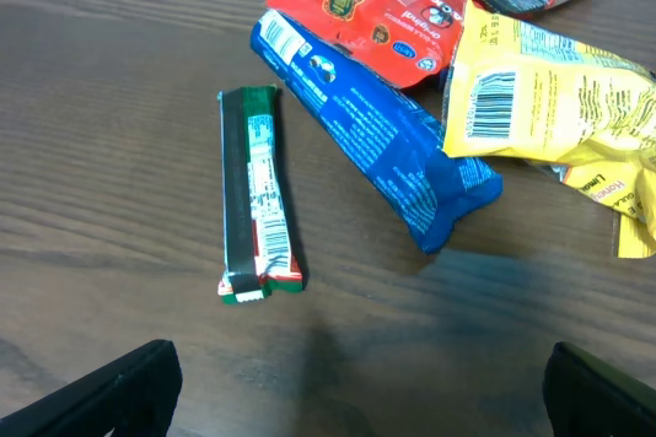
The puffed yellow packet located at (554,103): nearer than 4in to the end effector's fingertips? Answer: no
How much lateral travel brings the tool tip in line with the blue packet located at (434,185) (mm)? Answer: Looks like 36mm to the right.
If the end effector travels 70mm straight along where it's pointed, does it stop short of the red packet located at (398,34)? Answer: yes
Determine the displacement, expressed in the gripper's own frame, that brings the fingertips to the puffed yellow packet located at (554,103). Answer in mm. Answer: It's 89mm to the right, 42mm up and 113mm forward in the gripper's frame.
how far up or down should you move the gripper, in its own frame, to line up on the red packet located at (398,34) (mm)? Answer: For the arm to point straight at the red packet located at (398,34), its up/down shift in gripper coordinates is 69mm up.
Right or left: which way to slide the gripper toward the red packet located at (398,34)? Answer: That's right.
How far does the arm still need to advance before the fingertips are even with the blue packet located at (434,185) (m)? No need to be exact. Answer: Around 0.10m to go.
